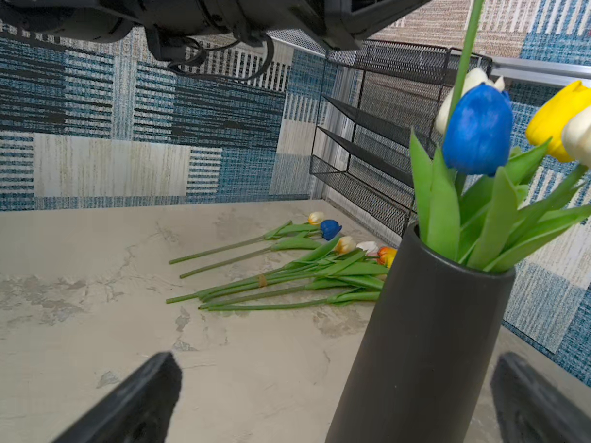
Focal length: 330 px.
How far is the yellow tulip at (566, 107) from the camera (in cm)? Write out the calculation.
Actual size ~ 4.3 cm
Endpoints: (548, 147), (579, 80)
Apparent size = sqrt((579 - 548)**2 + (147 - 80)**2) = 74 px
Depth = focal length * actual size / apparent size = 330 * 4.3 / 74 = 19.2 cm
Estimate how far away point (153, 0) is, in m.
0.188
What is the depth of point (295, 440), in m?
0.295
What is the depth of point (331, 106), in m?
0.889
